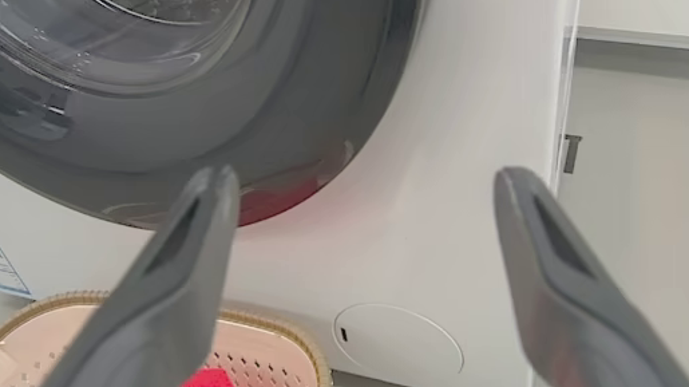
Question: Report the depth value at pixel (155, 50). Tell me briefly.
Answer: I'd estimate 43.7 cm.

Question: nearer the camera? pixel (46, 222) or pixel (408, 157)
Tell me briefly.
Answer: Closer: pixel (408, 157)

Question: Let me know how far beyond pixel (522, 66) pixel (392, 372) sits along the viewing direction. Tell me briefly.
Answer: It's 22.6 cm deeper.

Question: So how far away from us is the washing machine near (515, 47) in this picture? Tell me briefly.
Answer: Its depth is about 32.8 cm.

